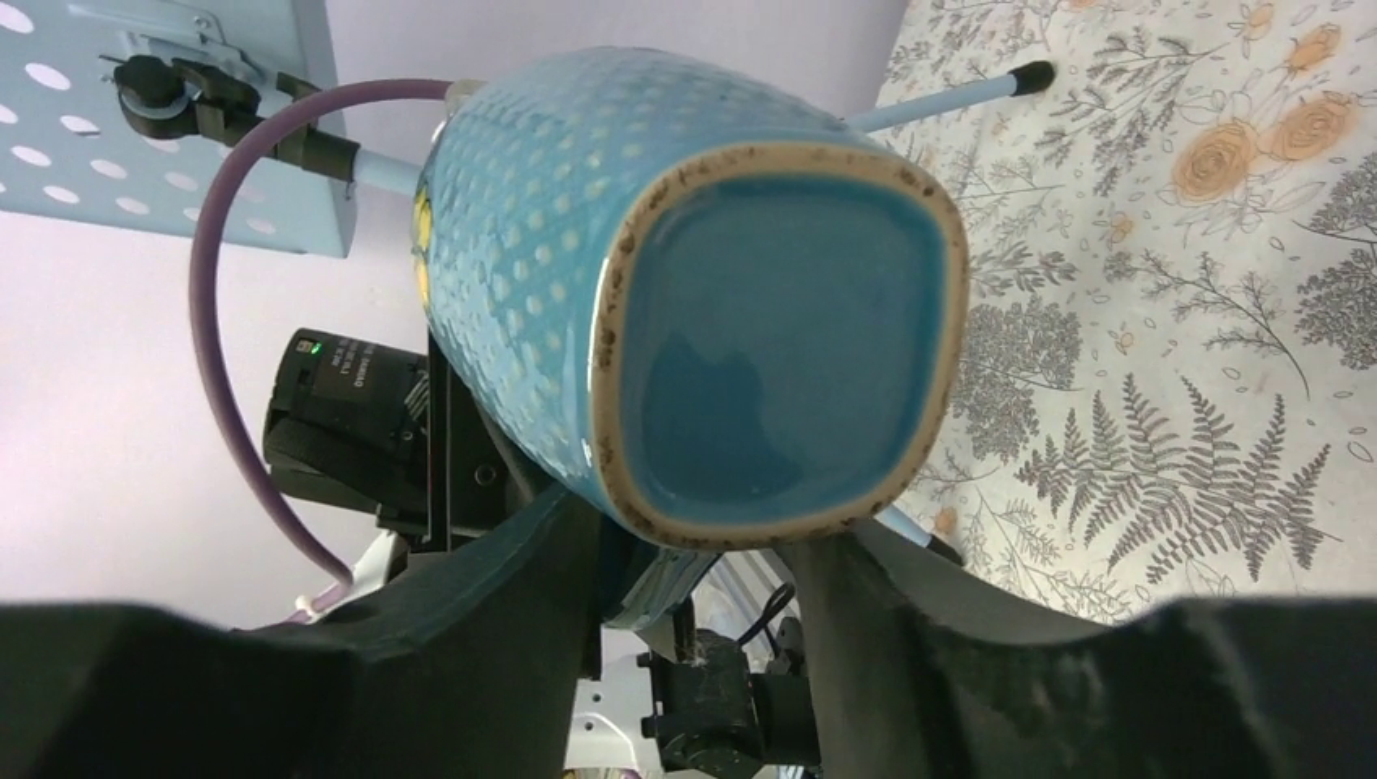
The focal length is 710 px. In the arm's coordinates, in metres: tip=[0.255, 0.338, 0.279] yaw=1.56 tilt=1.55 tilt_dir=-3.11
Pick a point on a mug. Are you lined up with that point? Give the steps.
Mug: at (690, 255)
Spot straight below the gripper: right of the image
Offset right in the image ≈ 0.074 m (as if seen from straight overhead; perspective puts the point's pixel left of the landing spot)
Offset up in the image ≈ -0.018 m
Image right, in the arm's axes = (cos(yaw), sin(yaw)) = (cos(1.56), sin(1.56)) = (0.011, 1.000)
Image up, in the arm's axes = (-sin(yaw), cos(yaw)) = (-1.000, 0.011)
Move = offset right × image right + offset up × image up = 0.074 × (0.011, 1.000) + (-0.018) × (-1.000, 0.011) = (0.019, 0.074) m
New position = tip + move = (0.255, 0.338) + (0.019, 0.074) = (0.274, 0.412) m
Distance to move = √(0.019² + 0.074²) = 0.076 m
Lined up (within 0.02 m)? 0.076 ≥ 0.02, so no
